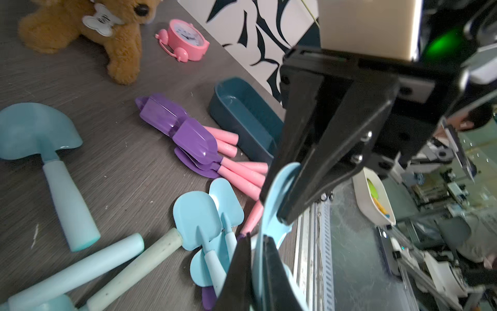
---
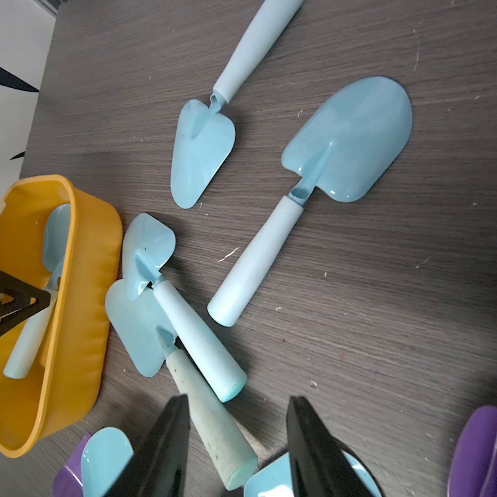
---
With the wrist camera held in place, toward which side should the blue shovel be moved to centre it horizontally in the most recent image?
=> Left.
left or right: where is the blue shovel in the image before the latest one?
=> Left.
